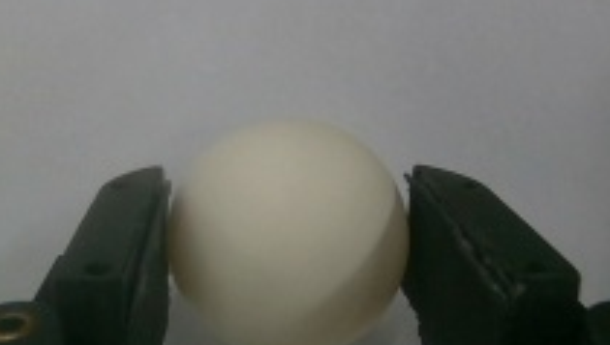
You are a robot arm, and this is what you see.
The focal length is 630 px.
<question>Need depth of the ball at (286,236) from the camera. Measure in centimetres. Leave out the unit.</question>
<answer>7.9</answer>
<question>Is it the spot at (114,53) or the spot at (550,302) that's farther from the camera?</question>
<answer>spot at (114,53)</answer>
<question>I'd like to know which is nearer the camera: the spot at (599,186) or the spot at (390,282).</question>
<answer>spot at (390,282)</answer>
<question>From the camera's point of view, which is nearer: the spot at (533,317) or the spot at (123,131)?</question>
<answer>spot at (533,317)</answer>
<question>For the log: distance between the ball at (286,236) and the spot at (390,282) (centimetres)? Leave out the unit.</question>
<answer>1.8</answer>
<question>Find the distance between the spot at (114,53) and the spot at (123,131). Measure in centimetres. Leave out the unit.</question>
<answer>2.6</answer>
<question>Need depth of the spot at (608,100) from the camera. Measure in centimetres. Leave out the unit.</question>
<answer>18.2</answer>
